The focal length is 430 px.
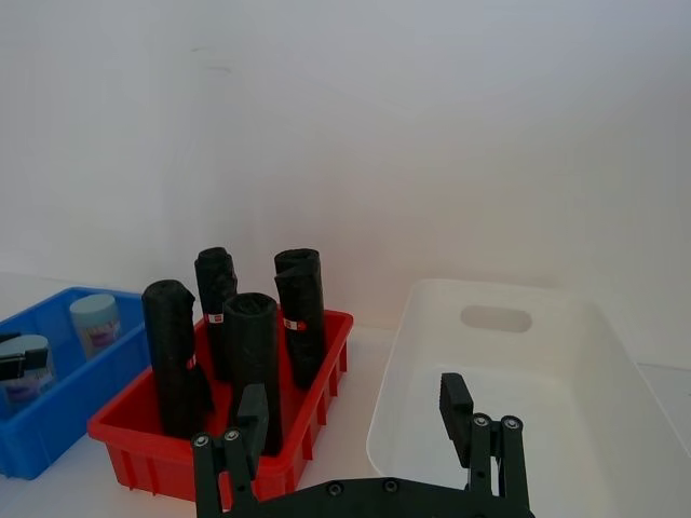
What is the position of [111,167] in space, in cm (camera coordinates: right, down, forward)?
(-35.5, -14.0, 64.4)

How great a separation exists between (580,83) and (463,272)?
249 mm

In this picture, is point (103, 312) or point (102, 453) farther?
point (103, 312)

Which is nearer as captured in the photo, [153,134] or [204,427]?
[204,427]

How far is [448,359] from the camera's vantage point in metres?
0.517

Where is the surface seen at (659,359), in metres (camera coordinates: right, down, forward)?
(0.395, 0.126, 0.528)

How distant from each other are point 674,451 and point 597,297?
0.274 metres

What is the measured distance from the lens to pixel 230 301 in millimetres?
352

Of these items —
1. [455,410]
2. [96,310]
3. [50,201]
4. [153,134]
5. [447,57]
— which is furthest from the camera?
[50,201]

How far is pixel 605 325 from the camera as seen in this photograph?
1.318 ft

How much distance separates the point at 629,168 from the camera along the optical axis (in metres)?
0.457

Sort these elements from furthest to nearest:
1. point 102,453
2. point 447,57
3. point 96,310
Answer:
point 96,310, point 447,57, point 102,453

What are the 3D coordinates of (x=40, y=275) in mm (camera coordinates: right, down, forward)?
(-559, 30, 775)

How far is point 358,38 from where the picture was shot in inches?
19.07

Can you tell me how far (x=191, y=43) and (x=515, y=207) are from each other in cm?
45.5

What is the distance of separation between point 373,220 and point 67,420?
40.0cm

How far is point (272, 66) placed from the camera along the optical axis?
52.4 cm

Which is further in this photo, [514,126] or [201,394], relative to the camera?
[514,126]

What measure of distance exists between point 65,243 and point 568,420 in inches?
31.31

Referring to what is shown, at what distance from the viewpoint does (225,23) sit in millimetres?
519

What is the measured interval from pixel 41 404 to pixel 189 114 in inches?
15.34

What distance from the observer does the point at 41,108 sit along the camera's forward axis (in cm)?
63.7

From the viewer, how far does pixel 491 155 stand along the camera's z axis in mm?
492
